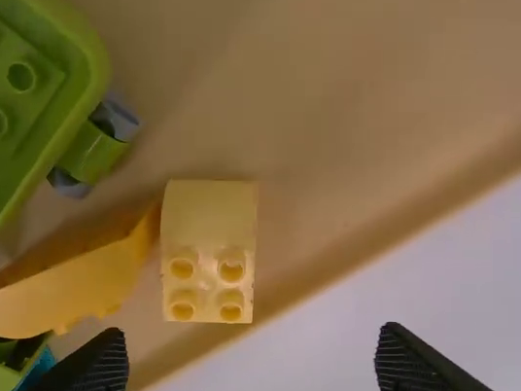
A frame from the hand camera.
Suppose the robot wants the tray @ 377,97 to leave its view as fast as possible. Should it rotate the camera left or right?
left
To find the tray @ 377,97 in a copy of this photo rotated 180 degrees, should you look on the right or left?
left
